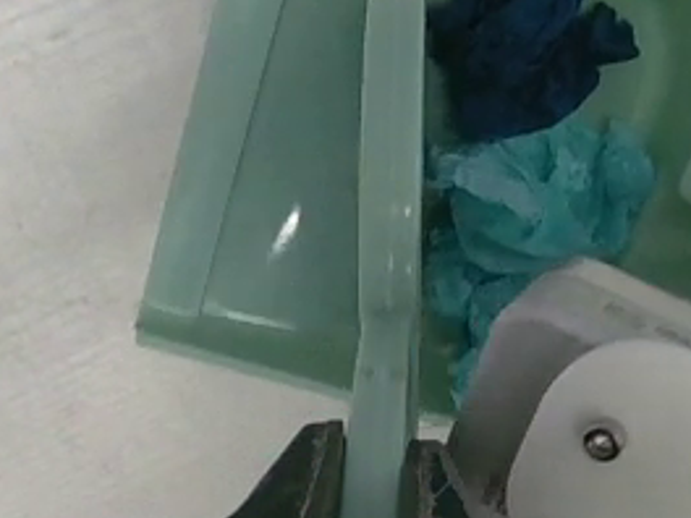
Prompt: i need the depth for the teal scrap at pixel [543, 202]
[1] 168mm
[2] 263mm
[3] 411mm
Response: [2] 263mm

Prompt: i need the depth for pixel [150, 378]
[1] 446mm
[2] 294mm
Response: [2] 294mm

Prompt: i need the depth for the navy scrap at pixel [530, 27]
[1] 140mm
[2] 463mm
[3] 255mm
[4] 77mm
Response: [3] 255mm

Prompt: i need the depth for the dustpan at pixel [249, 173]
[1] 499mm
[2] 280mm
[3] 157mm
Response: [2] 280mm

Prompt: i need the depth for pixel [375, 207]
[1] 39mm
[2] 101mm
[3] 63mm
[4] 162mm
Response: [4] 162mm

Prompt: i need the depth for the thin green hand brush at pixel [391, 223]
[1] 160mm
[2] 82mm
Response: [1] 160mm

